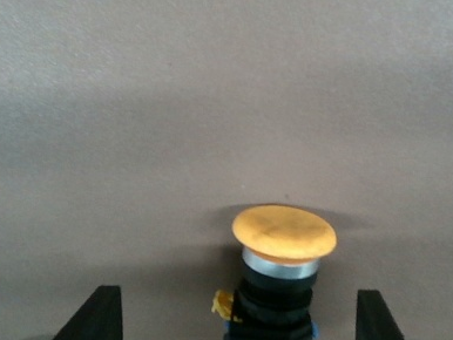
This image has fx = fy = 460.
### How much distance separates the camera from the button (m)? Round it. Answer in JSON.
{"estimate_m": 0.16}

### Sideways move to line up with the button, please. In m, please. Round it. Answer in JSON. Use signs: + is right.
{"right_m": 0.01}

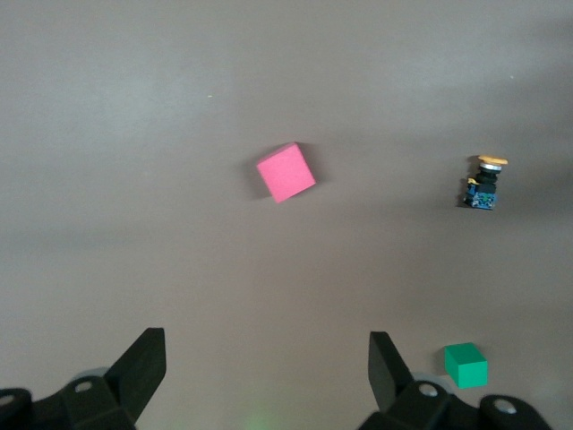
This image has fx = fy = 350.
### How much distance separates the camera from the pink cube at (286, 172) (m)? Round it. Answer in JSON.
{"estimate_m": 0.46}

